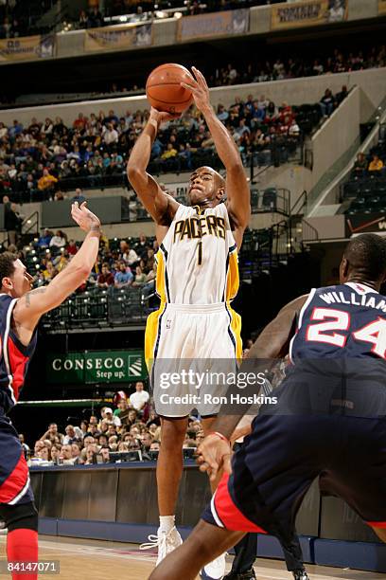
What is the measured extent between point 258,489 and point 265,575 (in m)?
3.85

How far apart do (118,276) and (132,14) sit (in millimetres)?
13461

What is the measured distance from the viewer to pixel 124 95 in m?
30.5

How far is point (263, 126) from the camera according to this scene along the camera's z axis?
24734mm

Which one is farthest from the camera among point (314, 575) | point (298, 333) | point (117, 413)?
point (117, 413)

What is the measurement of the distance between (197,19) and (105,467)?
808 inches

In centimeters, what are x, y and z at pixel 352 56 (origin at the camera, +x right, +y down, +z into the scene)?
(483, -707, 2812)

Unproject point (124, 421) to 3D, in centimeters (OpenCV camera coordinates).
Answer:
(-106, 203, 1438)

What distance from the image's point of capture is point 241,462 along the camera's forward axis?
3.43m

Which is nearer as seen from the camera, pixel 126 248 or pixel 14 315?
pixel 14 315

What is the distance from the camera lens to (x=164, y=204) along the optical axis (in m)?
5.90

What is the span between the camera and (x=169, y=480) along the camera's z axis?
17.7ft

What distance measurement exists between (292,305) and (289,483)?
71cm

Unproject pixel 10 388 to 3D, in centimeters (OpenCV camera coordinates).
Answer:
(-91, 49, 462)

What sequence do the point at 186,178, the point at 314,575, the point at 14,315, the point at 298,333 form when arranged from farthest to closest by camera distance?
the point at 186,178, the point at 314,575, the point at 14,315, the point at 298,333

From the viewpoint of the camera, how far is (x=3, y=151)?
28344mm

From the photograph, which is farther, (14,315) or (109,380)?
(109,380)

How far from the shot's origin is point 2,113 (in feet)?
99.0

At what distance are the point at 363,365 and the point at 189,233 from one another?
2.46 m

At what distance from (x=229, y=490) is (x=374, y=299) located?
3.06ft

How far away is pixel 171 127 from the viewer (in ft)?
86.3

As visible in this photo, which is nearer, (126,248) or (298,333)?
(298,333)

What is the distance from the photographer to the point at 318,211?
22.2m
